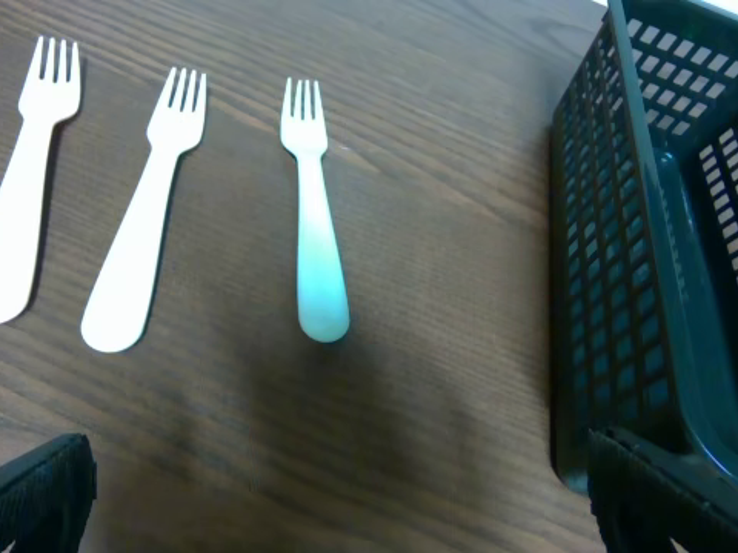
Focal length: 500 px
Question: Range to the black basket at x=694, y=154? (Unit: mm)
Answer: 341 mm

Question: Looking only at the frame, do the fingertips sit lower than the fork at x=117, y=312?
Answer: yes

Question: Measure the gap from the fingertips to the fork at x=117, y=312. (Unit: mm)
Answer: 140 mm

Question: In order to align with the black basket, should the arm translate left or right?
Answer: right

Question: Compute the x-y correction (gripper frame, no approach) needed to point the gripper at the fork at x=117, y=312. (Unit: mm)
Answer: 92 mm left, then 28 mm down

